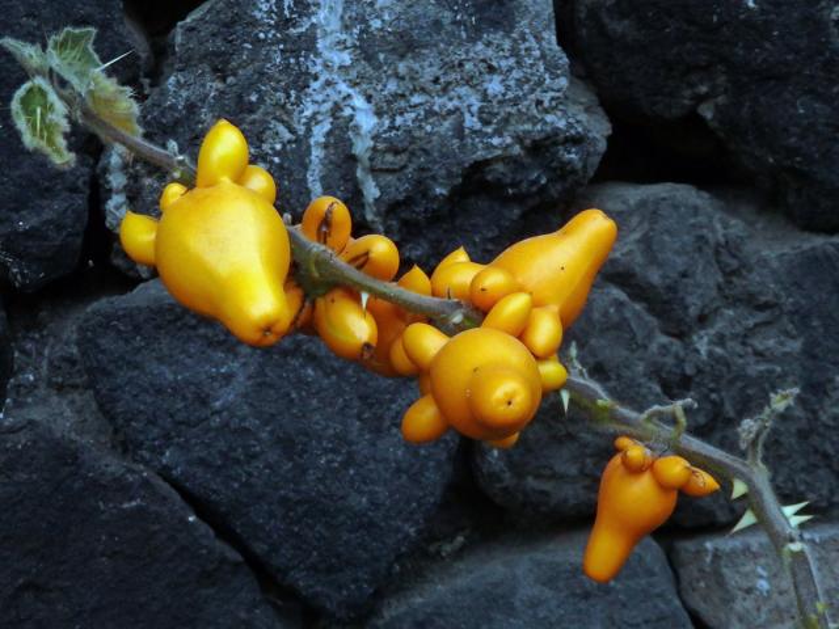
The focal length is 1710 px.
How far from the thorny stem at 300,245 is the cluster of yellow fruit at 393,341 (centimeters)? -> approx. 5.2 cm
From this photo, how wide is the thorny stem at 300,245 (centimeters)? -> approx. 1.0 cm
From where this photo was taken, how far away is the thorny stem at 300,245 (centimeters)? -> approx. 59.4 cm
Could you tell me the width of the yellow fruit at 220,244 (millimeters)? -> approx. 48 mm
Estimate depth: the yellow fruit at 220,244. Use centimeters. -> approx. 55.3 cm
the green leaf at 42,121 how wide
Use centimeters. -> approx. 1.8 cm
